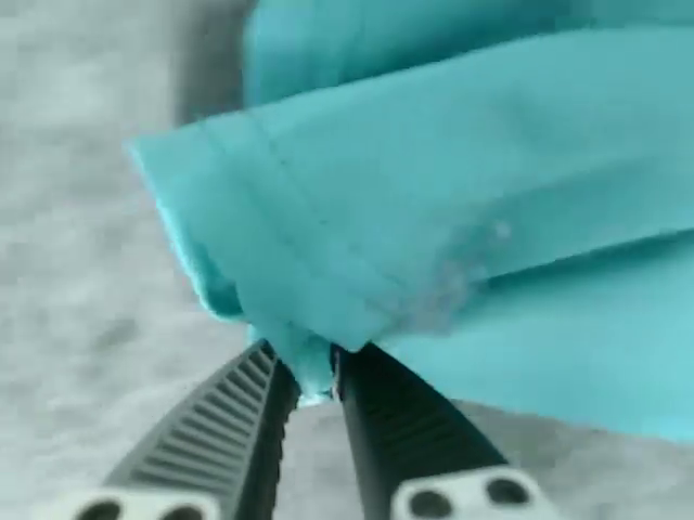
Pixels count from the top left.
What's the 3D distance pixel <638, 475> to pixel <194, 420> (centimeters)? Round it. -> Looks like 17 cm.
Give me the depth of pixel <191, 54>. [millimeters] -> 89 mm.
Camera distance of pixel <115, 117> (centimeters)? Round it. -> About 9 cm.
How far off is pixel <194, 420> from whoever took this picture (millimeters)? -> 91 mm, roughly.
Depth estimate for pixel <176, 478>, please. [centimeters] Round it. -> Roughly 8 cm from the viewpoint.
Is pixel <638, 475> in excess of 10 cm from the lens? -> Yes
